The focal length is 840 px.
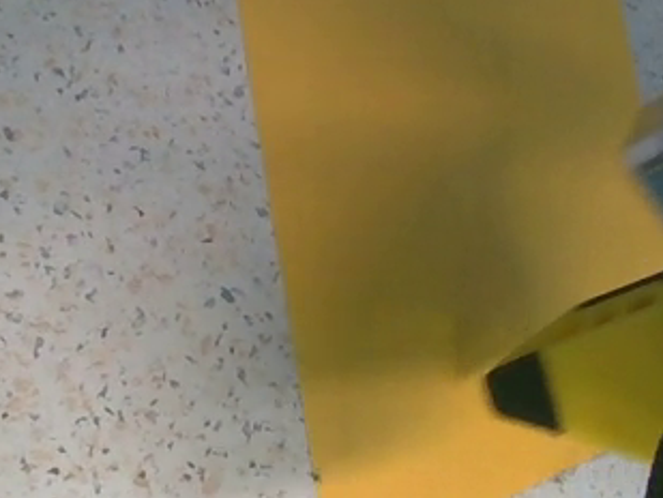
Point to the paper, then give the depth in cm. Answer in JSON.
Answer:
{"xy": [440, 181], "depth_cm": 28.6}

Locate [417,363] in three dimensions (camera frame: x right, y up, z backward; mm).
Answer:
(26, -35, -273)

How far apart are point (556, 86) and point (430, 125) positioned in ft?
0.24

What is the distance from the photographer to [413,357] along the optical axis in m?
0.27

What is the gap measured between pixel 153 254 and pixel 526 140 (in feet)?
0.52

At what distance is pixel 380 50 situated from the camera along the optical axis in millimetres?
274

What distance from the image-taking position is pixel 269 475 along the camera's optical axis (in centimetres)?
23.6

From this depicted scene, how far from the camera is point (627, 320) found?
0.24 metres

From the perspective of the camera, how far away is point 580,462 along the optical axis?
1.046 feet

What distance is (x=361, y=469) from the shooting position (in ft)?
0.84

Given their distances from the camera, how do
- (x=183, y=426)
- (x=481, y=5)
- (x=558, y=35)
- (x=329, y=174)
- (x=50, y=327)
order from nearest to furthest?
(x=50, y=327)
(x=183, y=426)
(x=329, y=174)
(x=481, y=5)
(x=558, y=35)

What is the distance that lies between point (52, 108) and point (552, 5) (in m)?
0.21

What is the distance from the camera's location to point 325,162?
25.6cm

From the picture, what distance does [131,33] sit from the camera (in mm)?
218

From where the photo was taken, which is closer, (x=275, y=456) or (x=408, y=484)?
(x=275, y=456)

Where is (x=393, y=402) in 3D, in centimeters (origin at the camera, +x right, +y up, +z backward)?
(1.8, -4.6, -26.6)

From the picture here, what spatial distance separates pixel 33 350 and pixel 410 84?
152 mm

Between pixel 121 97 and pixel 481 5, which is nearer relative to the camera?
pixel 121 97
